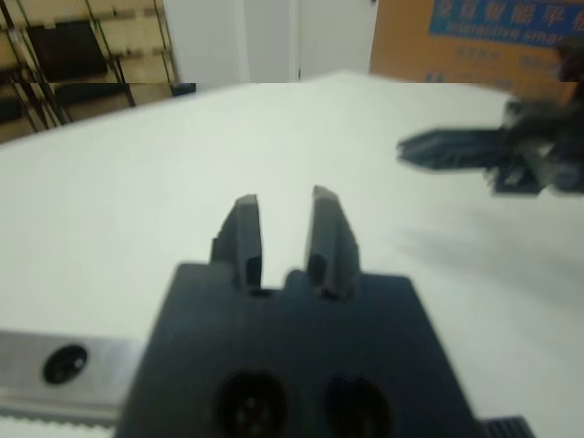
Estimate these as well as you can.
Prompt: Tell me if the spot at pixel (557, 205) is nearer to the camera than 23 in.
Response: Yes.

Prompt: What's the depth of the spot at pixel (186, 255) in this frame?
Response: 247 mm.

